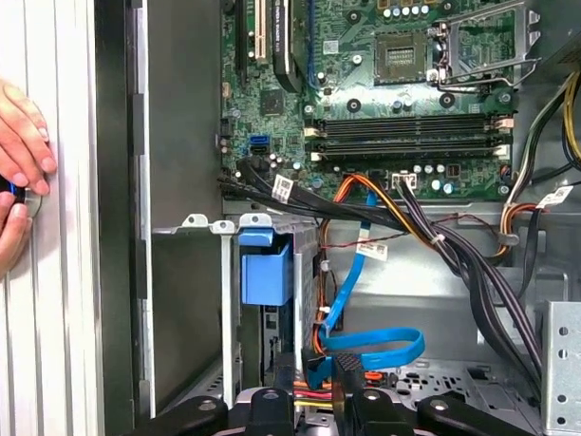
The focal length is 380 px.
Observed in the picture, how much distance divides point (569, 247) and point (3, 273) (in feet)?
1.709

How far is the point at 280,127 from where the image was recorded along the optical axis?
1.110 feet

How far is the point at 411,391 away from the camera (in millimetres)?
292

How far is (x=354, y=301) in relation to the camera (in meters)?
0.345

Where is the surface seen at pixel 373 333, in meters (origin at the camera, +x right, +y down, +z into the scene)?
(0.052, 0.072, 0.232)

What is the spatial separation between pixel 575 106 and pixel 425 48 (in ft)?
0.416

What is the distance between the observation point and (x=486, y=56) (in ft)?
0.986

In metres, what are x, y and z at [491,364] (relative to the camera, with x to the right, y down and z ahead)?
(0.173, 0.126, 0.318)

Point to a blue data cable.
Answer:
(376, 335)

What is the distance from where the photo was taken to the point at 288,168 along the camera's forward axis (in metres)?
0.336

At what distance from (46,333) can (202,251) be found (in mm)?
250

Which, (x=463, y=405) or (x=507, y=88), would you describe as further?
(x=507, y=88)

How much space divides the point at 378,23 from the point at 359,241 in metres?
0.189

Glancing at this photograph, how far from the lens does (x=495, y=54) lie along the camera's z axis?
11.77 inches

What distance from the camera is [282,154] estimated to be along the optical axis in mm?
337

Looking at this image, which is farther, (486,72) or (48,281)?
(48,281)

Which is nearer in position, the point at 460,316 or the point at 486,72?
the point at 486,72

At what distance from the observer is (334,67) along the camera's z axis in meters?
0.328

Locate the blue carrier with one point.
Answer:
(265, 273)
